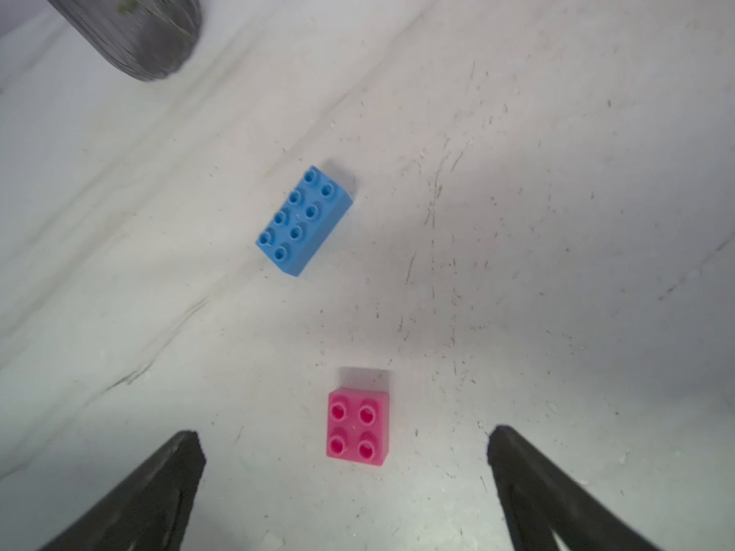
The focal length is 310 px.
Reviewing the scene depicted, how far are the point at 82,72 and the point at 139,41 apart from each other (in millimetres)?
143

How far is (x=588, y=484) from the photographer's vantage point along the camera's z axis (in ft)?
0.530

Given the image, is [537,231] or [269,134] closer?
[537,231]

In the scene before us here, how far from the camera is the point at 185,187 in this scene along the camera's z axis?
0.256 m

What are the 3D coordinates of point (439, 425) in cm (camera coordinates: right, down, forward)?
(3.9, 7.9, 18.0)

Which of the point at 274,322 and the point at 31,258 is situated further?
the point at 31,258

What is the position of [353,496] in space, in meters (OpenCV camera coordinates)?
(-0.009, 0.121, 0.184)

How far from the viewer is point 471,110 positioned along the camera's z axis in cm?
20.7

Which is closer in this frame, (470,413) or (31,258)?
(470,413)

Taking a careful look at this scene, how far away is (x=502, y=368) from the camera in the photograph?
0.584 ft

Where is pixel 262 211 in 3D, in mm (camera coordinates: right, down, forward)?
(-82, -46, 233)

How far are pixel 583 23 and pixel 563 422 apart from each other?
0.714 feet

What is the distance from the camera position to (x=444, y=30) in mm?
221

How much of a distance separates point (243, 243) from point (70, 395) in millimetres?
204

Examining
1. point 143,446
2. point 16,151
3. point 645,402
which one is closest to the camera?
point 645,402

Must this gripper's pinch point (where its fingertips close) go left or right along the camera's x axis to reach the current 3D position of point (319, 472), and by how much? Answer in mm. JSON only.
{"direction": "left", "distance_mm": 22}

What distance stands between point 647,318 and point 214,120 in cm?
32.4

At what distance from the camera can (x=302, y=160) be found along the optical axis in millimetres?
231

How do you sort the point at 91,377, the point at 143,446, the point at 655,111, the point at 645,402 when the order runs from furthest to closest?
the point at 91,377 → the point at 143,446 → the point at 655,111 → the point at 645,402

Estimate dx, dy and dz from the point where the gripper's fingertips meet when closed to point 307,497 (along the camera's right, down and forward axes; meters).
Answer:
(-0.029, 0.078, 0.094)

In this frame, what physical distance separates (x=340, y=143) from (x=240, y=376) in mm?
173

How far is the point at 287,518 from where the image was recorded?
190mm

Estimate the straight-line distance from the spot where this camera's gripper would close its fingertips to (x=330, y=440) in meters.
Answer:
0.084

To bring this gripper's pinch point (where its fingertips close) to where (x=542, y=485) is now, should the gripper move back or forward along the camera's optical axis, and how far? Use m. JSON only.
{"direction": "back", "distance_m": 0.020}

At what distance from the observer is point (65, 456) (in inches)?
9.44

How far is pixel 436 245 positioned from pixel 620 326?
0.324ft

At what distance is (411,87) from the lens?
0.220 meters
